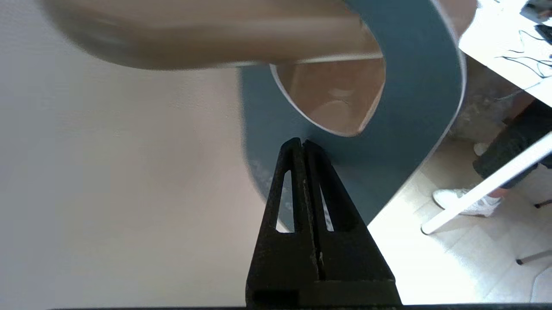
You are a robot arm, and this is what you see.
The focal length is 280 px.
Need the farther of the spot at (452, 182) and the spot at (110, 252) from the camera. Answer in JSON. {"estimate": "spot at (452, 182)"}
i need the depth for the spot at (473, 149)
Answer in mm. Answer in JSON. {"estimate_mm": 1609}
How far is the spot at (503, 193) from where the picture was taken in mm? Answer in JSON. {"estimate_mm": 1190}
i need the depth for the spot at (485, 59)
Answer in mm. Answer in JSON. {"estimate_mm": 767}
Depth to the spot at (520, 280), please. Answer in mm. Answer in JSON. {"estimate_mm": 1197}
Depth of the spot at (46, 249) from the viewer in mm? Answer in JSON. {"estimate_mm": 262}
